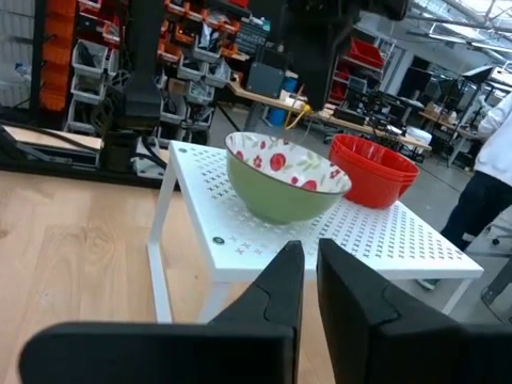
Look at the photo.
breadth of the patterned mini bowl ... 9.7 cm.
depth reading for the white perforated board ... 37.9 cm.
